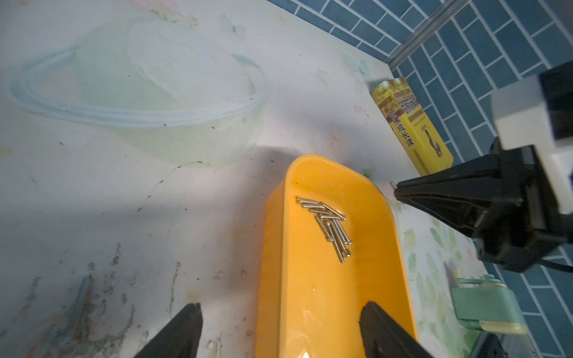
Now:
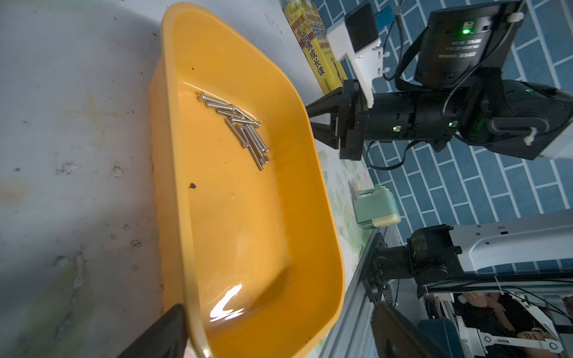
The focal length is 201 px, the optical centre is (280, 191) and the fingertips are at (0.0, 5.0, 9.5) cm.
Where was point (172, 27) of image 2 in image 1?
[293, 170]
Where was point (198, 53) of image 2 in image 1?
[303, 175]
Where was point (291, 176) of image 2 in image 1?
[370, 273]
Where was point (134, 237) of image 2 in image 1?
[248, 328]
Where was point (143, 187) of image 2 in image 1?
[256, 285]
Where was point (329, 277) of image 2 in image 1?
out of view
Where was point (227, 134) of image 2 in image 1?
[315, 229]
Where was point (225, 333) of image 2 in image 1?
out of view
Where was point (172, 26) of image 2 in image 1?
[294, 169]
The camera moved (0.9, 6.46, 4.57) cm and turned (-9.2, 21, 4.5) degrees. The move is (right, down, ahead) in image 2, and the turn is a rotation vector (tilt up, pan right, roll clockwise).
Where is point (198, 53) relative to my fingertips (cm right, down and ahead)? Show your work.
Match in image 1: (303, 175)
Lens distortion: small
Without the rotation = (303, 175) rotated by (9.2, -21, -4.5) degrees = (225, 142)
Parallax in y = 142 − 53 = 89 px
Pixels from centre = 142 − 191 = -49 px
Depth = (focal length × move down − pixels from centre × move ahead) / parallax = (201 × 6.46 − (-49) × 4.57) / 89 = (1298.46 − (-223.93)) / 89 = 1522.39 / 89 = 17.1 cm
Right of the camera ≈ -7.0 cm
Down from the camera ≈ -11.0 cm
Offset = (right, down, depth) − fingertips = (-7.0, -11.0, 17.1) − (0.0, 5.0, 9.5) = (-7.0, -16.0, 7.6) cm
Between the fingers? no
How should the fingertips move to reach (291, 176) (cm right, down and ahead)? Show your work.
Match in image 1: (370, 273)
Lens distortion: small, but non-square pixels can throw off triangulation
Estimated depth ≈ 25.5 cm
Right of the camera ≈ 1.4 cm
Down from the camera ≈ -1.7 cm
Offset = (right, down, depth) − fingertips = (1.4, -1.7, 25.5) − (0.0, 5.0, 9.5) = (1.4, -6.7, 16.0) cm
Between the fingers? no
